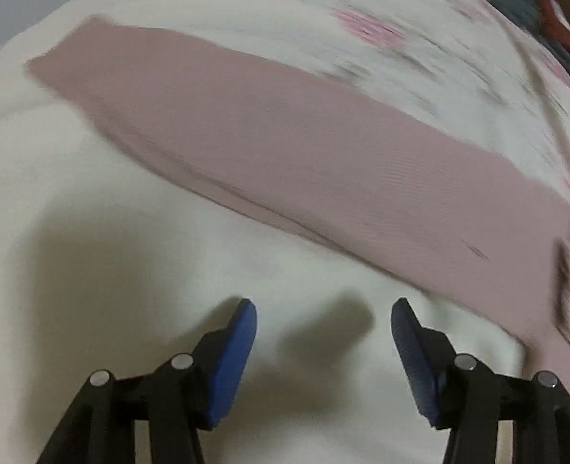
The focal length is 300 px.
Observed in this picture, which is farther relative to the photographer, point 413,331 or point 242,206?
point 242,206

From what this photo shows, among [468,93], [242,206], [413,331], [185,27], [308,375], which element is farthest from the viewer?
[468,93]

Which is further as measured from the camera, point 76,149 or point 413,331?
point 76,149

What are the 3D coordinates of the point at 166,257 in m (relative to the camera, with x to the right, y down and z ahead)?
(-0.055, 0.012, 0.130)

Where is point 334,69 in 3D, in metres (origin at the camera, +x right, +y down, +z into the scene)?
(0.037, -0.134, 0.215)

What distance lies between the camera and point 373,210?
15.8 centimetres

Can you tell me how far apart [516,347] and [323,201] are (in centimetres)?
15.3

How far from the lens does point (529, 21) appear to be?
478 mm

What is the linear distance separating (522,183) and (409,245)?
161 mm

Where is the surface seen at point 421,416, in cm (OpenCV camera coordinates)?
(6.1, 8.8, 10.9)

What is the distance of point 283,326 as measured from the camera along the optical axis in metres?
0.123

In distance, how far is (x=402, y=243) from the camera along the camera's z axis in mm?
152

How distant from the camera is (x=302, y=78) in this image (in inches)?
7.94

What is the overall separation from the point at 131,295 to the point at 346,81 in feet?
0.689

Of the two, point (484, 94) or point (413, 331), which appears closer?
point (413, 331)

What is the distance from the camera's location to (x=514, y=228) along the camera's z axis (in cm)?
17.6

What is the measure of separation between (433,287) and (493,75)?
14.36 inches

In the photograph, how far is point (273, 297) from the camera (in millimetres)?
128

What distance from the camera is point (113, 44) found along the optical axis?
197 millimetres

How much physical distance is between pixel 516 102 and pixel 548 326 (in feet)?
1.017

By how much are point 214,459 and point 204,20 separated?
0.329 metres

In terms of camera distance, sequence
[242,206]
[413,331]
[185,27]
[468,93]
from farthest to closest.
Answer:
[468,93] > [185,27] > [242,206] > [413,331]

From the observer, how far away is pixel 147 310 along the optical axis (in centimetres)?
11.8
